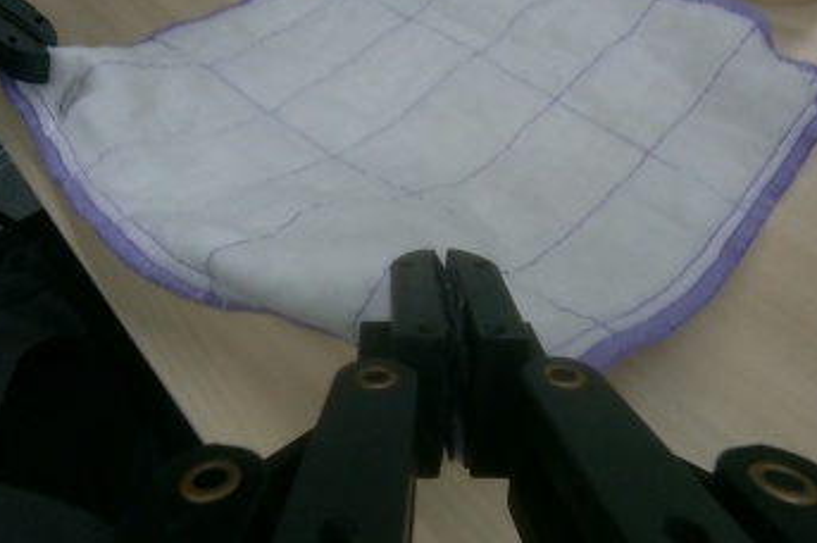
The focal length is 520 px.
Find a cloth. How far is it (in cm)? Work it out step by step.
Pixel: (560, 122)
Opposite edges: (48, 167), (796, 167)
Size in pixels = 796 - 48 = 748 px
Real size: about 27.8 cm
Depth = focal length * real size / size in pixels = 520 * 27.8 / 748 = 19.3 cm
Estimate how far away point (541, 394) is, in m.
0.067
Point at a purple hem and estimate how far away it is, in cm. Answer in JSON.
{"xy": [630, 339], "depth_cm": 16.2}
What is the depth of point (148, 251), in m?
0.169
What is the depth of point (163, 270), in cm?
16.7
